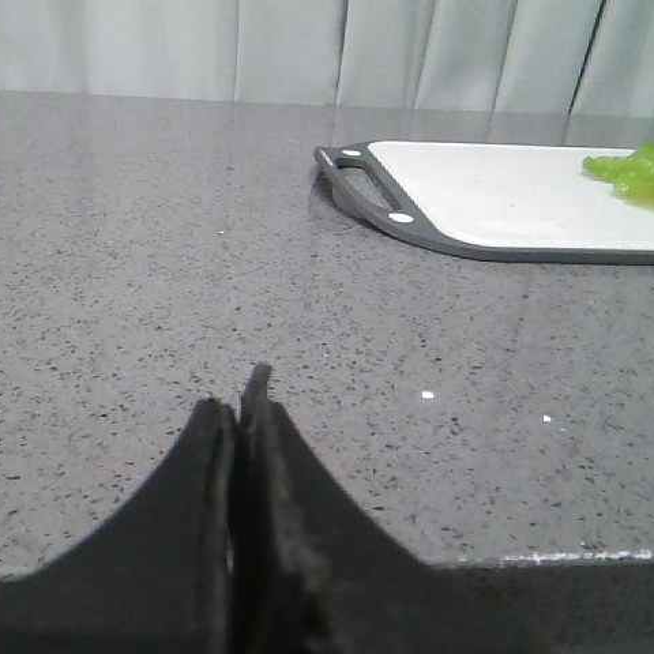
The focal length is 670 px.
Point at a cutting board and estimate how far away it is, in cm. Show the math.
Location: (518, 198)
Edges: (330, 197), (650, 207)
Apparent size = √((650 − 330)² + (207 − 197)²) = 320 px
True size ≈ 22.3 cm
Distance from the camera = focal length × true size / apparent size = 670 × 22.3 / 320 = 46.7 cm
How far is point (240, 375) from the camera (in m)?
0.265
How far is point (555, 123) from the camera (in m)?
0.743
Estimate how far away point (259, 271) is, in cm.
35.2
